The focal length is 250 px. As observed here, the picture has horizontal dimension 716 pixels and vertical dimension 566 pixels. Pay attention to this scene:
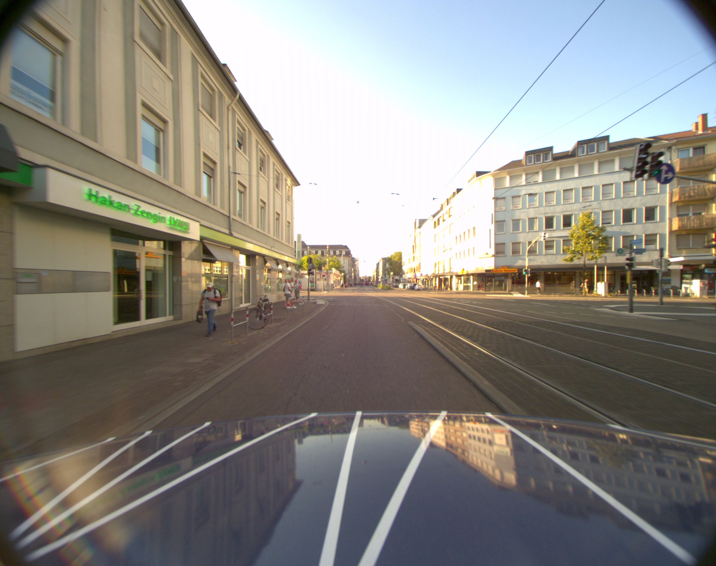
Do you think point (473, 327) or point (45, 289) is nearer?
point (45, 289)

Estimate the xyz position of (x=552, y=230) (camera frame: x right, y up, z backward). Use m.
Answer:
(24.22, 6.97, -31.56)

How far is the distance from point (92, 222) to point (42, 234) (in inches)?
31.7

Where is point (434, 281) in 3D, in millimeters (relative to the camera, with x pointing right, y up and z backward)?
(17631, 1010, -58956)

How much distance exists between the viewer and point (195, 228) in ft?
29.4

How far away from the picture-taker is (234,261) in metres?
11.9

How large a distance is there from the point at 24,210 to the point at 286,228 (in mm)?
17364

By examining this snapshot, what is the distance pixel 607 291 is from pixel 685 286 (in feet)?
20.6

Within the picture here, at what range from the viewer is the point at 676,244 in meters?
27.2

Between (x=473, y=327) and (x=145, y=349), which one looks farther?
(x=473, y=327)

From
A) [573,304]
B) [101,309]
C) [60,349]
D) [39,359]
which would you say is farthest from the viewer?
[573,304]

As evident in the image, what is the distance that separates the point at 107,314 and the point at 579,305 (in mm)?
23989

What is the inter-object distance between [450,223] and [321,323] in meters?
44.2

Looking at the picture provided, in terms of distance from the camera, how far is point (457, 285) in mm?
45495

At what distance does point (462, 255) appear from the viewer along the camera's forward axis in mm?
41903

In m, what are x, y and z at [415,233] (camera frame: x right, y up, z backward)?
(17.03, 16.01, -76.62)

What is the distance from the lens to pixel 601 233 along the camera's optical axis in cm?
2593

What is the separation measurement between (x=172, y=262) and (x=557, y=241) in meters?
38.9

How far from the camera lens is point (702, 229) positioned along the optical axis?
1035 inches

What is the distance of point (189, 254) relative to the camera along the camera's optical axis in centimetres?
965

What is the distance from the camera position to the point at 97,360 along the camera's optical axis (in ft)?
17.6

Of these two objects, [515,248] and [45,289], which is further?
[515,248]

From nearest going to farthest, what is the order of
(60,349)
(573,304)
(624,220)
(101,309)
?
1. (60,349)
2. (101,309)
3. (573,304)
4. (624,220)
